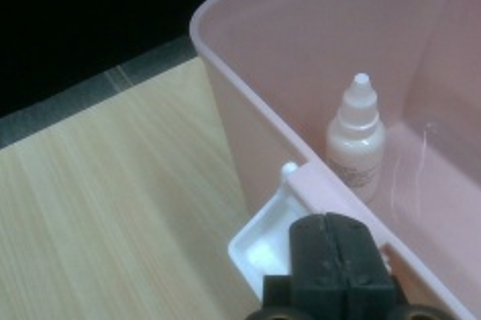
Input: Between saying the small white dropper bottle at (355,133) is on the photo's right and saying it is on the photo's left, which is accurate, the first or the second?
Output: The first.
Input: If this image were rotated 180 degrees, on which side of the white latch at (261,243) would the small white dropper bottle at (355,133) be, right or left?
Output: Left.
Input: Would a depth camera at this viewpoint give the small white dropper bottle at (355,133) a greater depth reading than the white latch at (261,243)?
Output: Yes.
